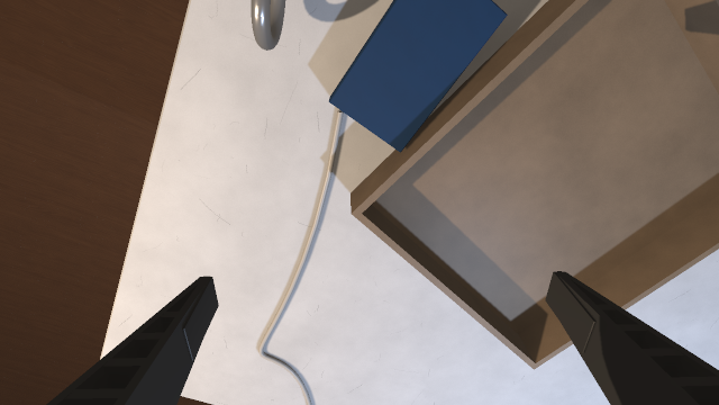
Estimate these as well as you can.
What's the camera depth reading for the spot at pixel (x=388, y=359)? 16.0 inches from the camera.
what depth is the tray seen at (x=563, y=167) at I'd estimate 12.4 inches.
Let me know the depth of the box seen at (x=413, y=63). The depth is 10.0 inches.
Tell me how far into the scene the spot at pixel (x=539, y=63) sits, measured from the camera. About 11.0 inches from the camera.
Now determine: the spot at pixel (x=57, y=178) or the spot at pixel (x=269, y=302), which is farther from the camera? The spot at pixel (x=57, y=178) is the farther one.
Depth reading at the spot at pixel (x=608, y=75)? Looks like 11.3 inches.
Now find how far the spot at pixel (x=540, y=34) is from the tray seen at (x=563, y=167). Around 5.0 inches, point to point.
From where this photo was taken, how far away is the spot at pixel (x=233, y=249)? Maybe 13.4 inches.
